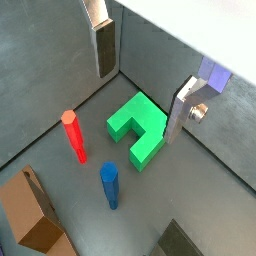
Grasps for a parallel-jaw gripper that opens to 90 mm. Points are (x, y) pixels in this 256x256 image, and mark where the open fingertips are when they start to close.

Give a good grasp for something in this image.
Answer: [[60, 140], [86, 126]]

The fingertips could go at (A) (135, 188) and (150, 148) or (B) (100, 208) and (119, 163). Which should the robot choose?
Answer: B

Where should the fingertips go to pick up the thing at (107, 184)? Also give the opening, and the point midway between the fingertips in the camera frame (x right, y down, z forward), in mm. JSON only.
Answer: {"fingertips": [[94, 188], [126, 180]], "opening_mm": 44, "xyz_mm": [-20, 58, 221]}

